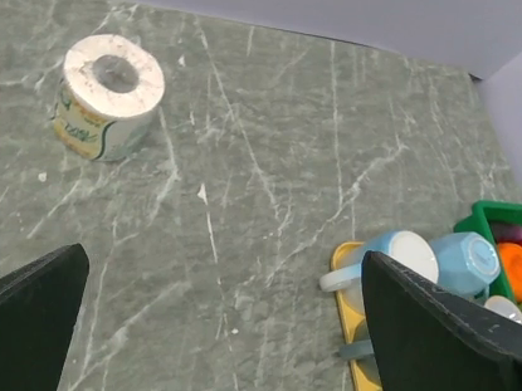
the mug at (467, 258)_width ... 2.8 inches
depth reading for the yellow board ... 21.8 inches
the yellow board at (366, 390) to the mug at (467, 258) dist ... 7.4 inches
